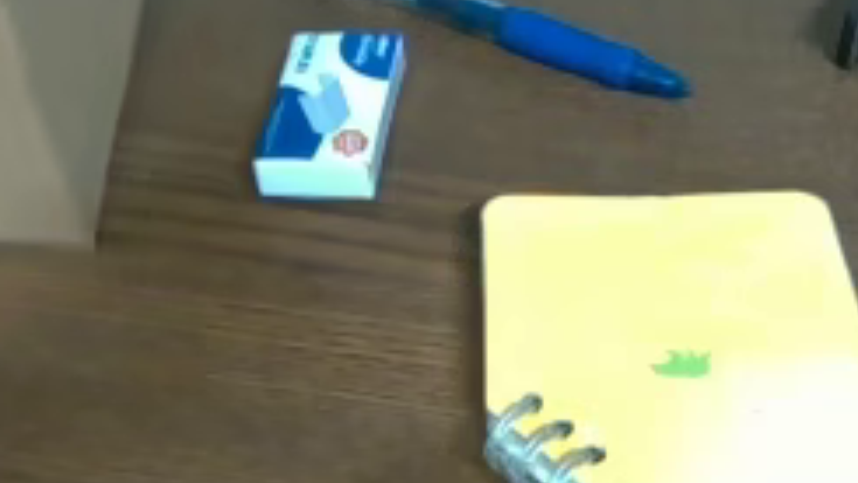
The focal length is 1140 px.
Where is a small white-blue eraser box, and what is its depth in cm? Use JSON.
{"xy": [316, 159], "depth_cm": 28.5}
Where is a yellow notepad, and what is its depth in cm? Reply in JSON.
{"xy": [677, 327], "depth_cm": 24.5}
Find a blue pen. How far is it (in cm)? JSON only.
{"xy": [527, 33], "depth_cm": 31.8}
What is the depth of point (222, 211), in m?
0.30
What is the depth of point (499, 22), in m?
0.32
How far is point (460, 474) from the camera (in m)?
0.24
